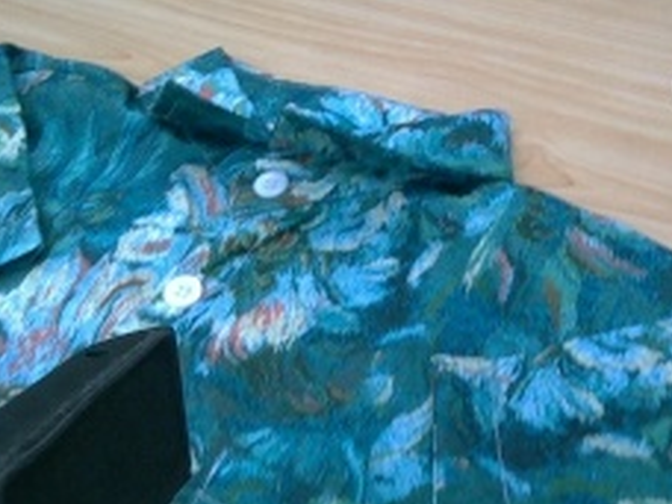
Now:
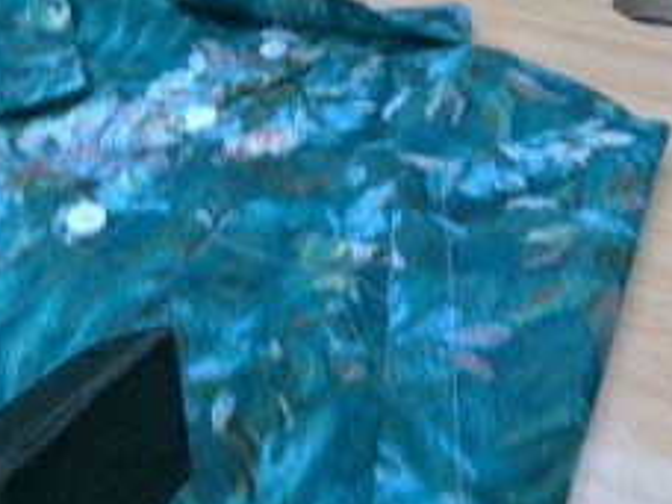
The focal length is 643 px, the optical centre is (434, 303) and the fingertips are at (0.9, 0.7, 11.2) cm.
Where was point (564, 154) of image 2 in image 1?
[652, 367]
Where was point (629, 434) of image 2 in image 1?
out of view
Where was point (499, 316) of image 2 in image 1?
out of view
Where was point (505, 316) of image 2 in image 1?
out of view
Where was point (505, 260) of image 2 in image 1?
out of view
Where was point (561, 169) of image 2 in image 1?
[650, 391]
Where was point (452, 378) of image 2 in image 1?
out of view
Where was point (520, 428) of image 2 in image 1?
out of view
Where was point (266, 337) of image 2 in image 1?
out of view
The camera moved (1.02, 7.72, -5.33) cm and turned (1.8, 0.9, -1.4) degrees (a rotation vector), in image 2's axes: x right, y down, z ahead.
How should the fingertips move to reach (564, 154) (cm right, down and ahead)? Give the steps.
Same point in image 1: (652, 367)
Lens distortion: small
With the camera's turn undone = (652, 367) rotated by (-1.8, -0.9, 1.4) degrees = (640, 392)
Parallax in y = 392 - 154 = 238 px
Pixels from centre = 392 - 303 = 89 px
Depth = (focal length × move down - pixels from centre × move ahead) / parallax = (643 × 7.72 - 89 × (-5.33)) / 238 = (4963.96 - (-474.37)) / 238 = 5438.33 / 238 = 22.9 cm
Right of the camera = (x - centre x) × depth / focal length = (564 - 434) × 22.9 / 643 = 4.6 cm
Down from the camera = (y - centre y) × depth / focal length = (154 - 303) × 22.9 / 643 = -5.3 cm
From the fingertips = (right, down, depth) - fingertips = (4.6, -5.3, 22.9) - (0.9, 0.7, 11.2) = (3.7, -6.0, 11.7) cm
Would closing now pinch that exact spot? no
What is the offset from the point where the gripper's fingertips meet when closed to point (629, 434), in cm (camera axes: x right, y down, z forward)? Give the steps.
Same point in image 1: out of view, so can't triangulate
Estimated depth ≈ 17.1 cm
Right of the camera = (x - centre x) × depth / focal length = (629 - 434) × 17.1 / 643 = 5.2 cm
Down from the camera = (y - centre y) × depth / focal length = (434 - 303) × 17.1 / 643 = 3.5 cm
From the fingertips = (right, down, depth) - fingertips = (5.2, 3.5, 17.1) - (0.9, 0.7, 11.2) = (4.3, 2.8, 5.9) cm
Would closing now pinch that exact spot? no
